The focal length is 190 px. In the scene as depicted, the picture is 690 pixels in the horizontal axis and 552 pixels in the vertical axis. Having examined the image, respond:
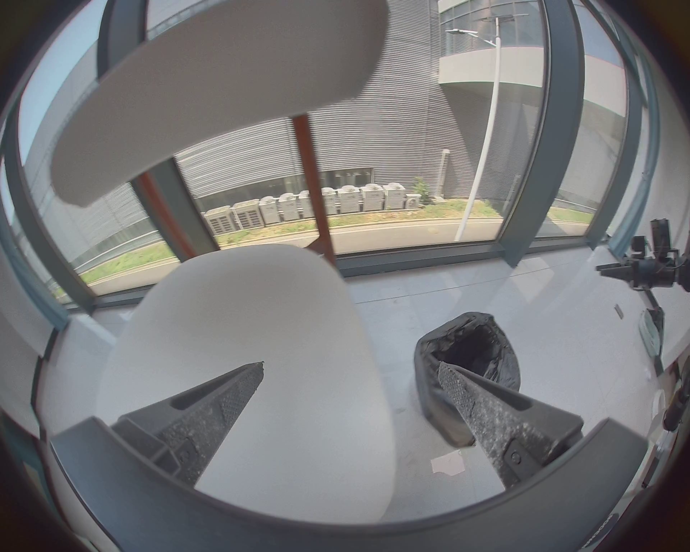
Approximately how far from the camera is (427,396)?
318mm

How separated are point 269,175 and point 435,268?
790 millimetres

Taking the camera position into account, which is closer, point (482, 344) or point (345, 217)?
point (482, 344)

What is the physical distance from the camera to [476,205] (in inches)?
28.71

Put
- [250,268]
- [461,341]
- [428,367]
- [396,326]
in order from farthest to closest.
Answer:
[396,326] > [461,341] > [428,367] > [250,268]

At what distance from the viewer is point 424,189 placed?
66.2 centimetres

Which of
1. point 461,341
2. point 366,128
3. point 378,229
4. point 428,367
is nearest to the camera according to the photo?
point 428,367

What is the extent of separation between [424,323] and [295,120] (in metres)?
0.684

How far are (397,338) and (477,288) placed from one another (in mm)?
457

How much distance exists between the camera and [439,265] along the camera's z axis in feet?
2.741

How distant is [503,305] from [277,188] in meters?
1.024

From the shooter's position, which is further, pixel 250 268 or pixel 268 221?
pixel 268 221

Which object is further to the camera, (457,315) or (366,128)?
(457,315)

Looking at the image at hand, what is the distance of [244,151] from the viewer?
1.582 feet

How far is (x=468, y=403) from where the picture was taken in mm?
69

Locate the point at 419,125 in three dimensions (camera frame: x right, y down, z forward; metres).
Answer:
(0.245, -0.495, 0.486)

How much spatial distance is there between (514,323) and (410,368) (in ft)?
1.666

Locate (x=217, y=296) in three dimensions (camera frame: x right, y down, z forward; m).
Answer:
(-0.171, 0.028, 0.223)

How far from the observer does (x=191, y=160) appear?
44.7 centimetres

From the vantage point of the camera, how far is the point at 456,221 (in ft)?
2.581

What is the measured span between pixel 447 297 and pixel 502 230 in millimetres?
567

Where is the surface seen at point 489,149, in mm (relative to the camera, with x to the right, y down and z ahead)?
(578, -507, 537)

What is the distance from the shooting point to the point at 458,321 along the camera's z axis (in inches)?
15.24
